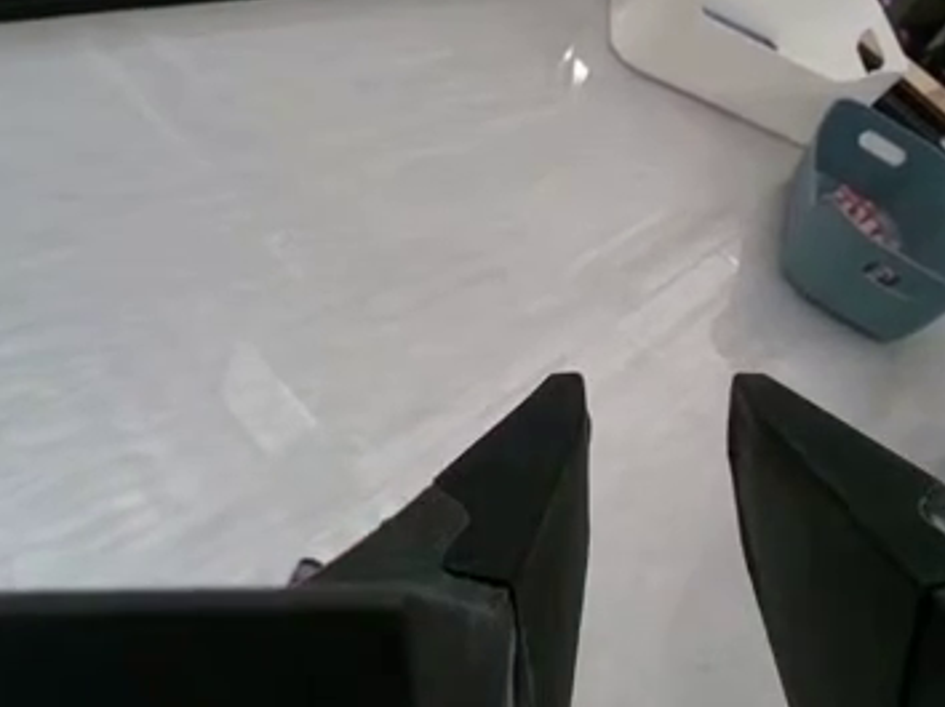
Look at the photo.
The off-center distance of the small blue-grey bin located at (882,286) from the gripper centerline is 16 centimeters right.
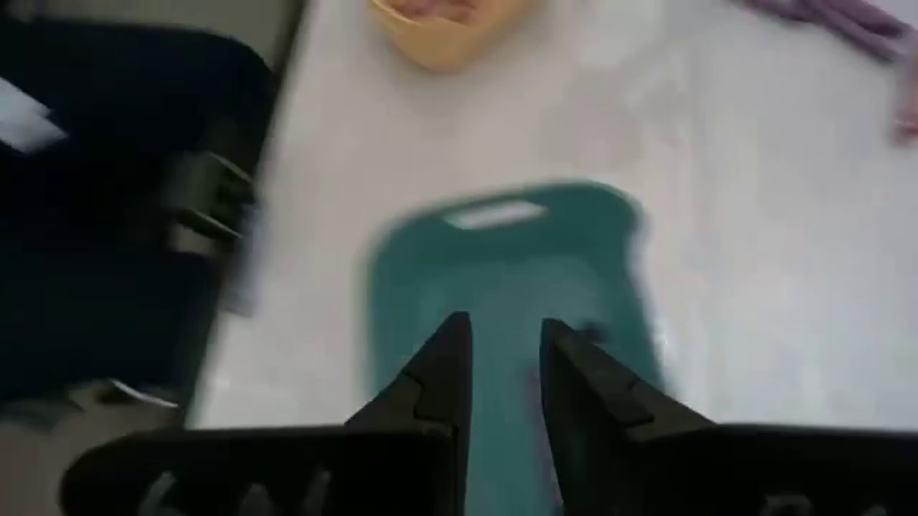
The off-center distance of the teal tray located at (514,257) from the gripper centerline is 2 centimeters right.
